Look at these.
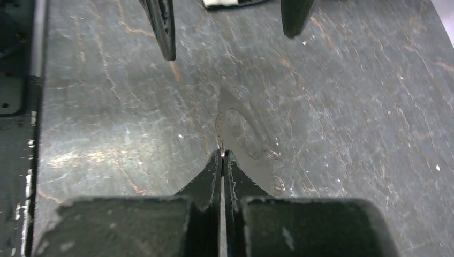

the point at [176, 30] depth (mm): 343
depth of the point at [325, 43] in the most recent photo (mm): 390
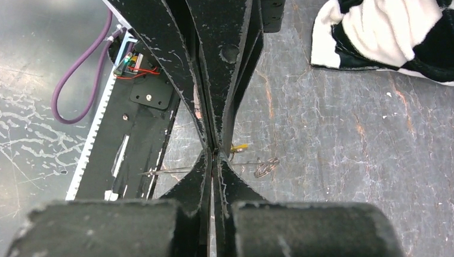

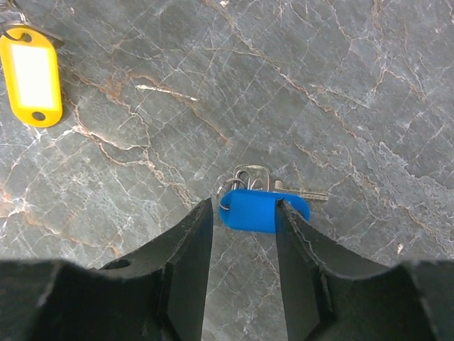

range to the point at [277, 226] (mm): 131
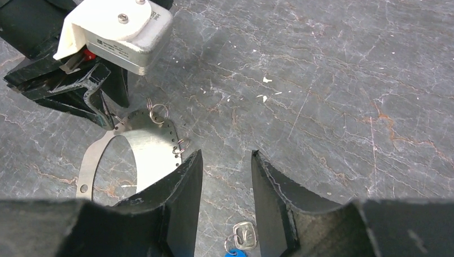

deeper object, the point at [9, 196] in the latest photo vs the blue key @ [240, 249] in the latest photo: point at [9, 196] in the latest photo
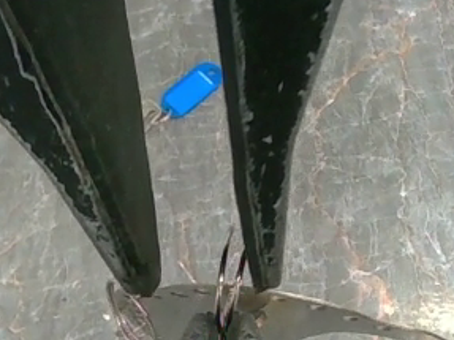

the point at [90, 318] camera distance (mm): 417
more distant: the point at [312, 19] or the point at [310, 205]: point at [310, 205]
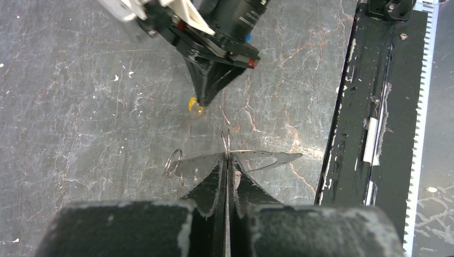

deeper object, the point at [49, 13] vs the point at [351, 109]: point at [49, 13]
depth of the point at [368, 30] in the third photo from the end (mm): 303
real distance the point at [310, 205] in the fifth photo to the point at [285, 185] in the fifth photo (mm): 320
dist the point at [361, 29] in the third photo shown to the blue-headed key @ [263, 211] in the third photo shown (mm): 117
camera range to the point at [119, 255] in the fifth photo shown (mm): 119
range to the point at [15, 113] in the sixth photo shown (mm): 365
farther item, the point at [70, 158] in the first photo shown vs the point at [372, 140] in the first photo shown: point at [372, 140] in the first photo shown
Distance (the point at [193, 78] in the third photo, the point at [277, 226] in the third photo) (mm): 92
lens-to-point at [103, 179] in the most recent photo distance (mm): 334
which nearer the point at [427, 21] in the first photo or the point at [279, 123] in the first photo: point at [279, 123] in the first photo
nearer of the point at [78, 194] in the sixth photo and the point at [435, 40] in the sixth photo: point at [78, 194] in the sixth photo
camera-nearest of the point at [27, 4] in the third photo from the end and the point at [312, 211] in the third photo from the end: point at [312, 211] in the third photo from the end
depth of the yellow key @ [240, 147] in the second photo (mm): 452
